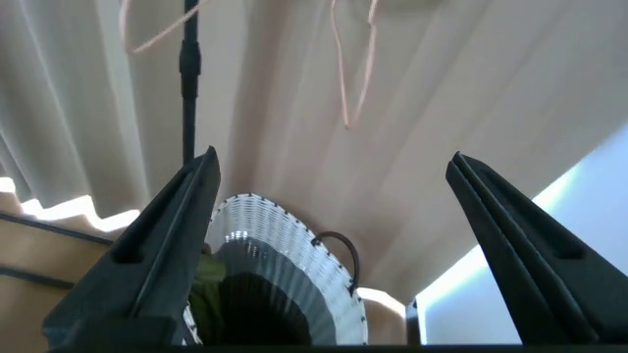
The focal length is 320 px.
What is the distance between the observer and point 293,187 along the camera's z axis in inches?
38.32

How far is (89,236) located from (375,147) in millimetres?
924

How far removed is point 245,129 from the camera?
843 millimetres

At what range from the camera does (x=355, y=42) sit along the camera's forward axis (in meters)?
0.642

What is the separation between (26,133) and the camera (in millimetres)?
842

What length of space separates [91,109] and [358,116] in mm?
655

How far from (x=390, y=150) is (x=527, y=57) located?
0.342 meters

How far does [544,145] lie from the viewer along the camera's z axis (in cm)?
69.6

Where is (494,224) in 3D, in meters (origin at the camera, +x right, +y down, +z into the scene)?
(0.082, 0.021, 0.141)

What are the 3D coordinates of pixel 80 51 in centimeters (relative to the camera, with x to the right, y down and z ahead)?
(-48.9, -26.5, 66.8)

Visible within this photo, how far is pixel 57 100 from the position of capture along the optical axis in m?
0.788

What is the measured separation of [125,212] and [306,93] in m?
0.763

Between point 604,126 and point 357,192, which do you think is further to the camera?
point 357,192

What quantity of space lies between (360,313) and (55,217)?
100.2cm

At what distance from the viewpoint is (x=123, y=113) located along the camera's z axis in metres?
0.808

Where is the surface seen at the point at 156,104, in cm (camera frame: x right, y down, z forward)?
(-39.4, -18.3, 80.8)

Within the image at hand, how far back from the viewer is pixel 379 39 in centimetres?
62.9

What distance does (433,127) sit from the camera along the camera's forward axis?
747 mm

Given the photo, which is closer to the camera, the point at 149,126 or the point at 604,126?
the point at 604,126

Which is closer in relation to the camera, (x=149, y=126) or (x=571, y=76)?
(x=571, y=76)

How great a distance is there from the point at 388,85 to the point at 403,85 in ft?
0.109
